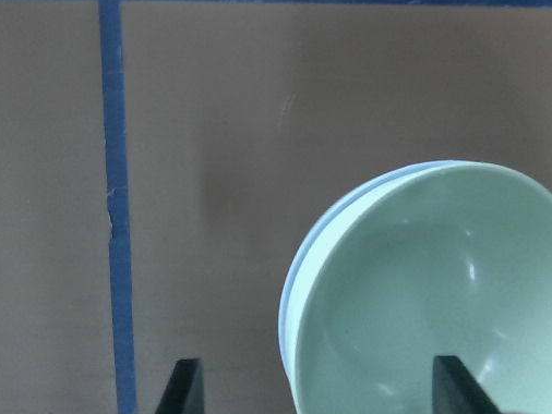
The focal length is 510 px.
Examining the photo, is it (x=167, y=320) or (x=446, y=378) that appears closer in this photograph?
(x=446, y=378)

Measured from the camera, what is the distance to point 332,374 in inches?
9.47

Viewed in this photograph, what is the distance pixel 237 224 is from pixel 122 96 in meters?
0.083

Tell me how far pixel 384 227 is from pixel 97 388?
170 mm

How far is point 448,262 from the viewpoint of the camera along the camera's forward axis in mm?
253

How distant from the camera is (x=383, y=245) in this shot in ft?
0.810

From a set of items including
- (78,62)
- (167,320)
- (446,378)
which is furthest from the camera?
(167,320)

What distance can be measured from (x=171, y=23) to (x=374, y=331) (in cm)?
18.1

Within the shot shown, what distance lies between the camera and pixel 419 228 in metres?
0.246

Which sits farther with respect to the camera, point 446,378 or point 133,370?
point 133,370

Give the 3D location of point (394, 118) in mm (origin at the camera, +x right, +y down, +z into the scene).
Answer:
(59, -45, 252)

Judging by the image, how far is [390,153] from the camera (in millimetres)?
255

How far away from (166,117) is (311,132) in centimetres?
7.1

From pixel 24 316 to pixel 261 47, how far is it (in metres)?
0.179

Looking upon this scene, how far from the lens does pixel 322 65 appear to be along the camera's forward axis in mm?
245

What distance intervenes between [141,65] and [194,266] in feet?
0.334

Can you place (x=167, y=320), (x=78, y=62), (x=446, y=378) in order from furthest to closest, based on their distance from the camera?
1. (x=167, y=320)
2. (x=78, y=62)
3. (x=446, y=378)

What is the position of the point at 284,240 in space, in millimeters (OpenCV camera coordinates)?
(4, 17, 259)

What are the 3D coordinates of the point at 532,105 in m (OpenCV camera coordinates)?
(0.131, -0.052, 0.257)

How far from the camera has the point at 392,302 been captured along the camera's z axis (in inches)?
10.08

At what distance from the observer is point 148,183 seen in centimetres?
24.9

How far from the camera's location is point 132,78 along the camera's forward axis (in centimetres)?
24.0
